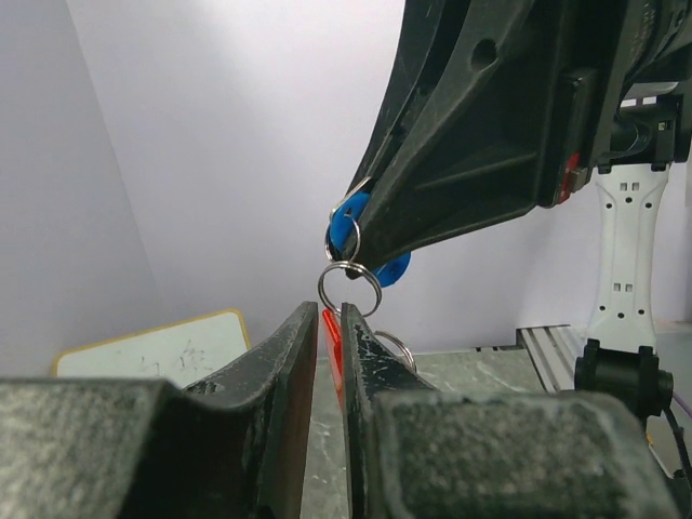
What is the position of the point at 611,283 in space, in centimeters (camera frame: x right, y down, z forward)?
(27.6, 2.2, 43.4)

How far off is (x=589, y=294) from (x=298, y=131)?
583mm

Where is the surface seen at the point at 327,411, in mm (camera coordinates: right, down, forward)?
(-27, 232, 660)

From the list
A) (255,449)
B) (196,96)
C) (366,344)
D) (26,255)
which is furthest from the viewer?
(196,96)

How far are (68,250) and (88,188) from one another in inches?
4.56

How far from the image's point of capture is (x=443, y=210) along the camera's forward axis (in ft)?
0.476

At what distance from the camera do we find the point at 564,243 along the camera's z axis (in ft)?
2.353

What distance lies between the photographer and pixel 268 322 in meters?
0.887

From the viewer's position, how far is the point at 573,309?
75.6cm

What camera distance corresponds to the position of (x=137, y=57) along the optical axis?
721 mm

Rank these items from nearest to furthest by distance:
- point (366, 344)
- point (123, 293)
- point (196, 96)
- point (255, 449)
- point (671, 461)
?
1. point (255, 449)
2. point (366, 344)
3. point (671, 461)
4. point (196, 96)
5. point (123, 293)

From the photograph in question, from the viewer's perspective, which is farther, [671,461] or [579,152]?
[671,461]

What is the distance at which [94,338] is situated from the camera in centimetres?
72.9

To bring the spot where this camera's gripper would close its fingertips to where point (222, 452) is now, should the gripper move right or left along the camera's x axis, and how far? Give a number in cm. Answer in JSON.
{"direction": "left", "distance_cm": 1.6}

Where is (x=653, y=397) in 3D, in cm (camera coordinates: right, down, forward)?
(31.4, 13.7, 42.5)

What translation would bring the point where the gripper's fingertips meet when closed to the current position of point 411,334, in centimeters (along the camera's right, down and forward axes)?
(12.8, 12.1, 67.3)

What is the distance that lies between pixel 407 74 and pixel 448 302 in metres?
0.686

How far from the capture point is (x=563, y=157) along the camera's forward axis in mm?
139

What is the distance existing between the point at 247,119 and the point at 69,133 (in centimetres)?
29.2

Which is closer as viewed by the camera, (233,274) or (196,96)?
(196,96)

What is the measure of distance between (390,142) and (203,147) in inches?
27.41

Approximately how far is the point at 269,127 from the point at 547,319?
23.81 inches

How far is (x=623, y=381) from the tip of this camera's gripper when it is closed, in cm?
41.4

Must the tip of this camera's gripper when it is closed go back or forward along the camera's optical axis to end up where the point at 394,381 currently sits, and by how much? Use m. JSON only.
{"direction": "back", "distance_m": 0.067}

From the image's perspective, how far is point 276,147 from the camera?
0.739m

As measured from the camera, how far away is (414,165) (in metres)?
0.132

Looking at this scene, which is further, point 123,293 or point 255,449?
point 123,293
